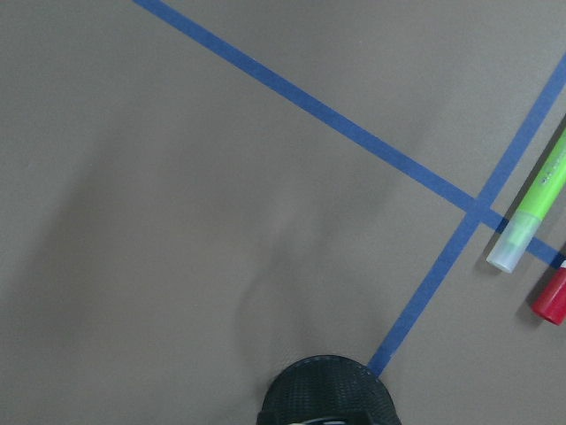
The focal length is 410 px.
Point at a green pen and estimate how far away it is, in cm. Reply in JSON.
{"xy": [539, 199], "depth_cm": 24.2}
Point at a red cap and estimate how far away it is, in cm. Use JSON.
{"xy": [553, 297], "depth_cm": 23.8}
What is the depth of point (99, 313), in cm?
26.3
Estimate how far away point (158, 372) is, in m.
0.259
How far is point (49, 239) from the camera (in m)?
0.268
